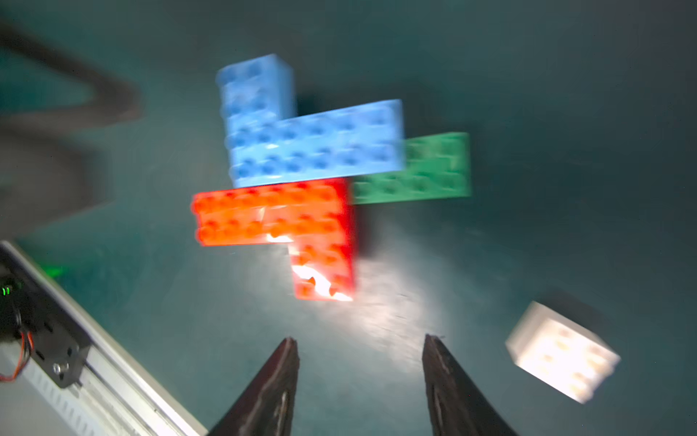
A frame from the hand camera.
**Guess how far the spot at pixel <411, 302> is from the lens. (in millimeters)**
170 millimeters

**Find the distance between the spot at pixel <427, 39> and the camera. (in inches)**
5.9 inches

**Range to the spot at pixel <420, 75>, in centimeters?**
15.3 centimeters

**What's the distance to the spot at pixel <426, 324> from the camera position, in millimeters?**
169 millimeters

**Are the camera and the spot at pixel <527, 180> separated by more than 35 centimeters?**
no

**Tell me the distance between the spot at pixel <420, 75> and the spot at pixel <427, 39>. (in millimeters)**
19 millimeters

